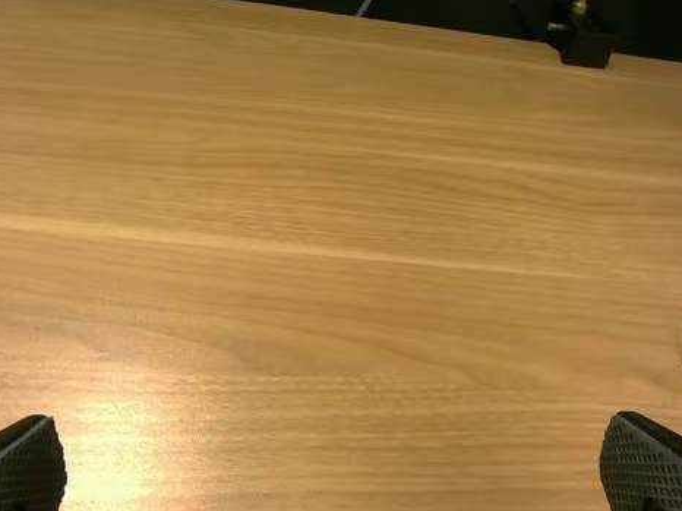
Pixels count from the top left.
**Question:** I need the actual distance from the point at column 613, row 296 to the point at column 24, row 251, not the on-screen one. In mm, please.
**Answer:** 315 mm.

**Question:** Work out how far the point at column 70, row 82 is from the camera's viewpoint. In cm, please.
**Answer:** 40.4 cm.

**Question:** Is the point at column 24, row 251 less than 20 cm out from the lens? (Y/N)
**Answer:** N.

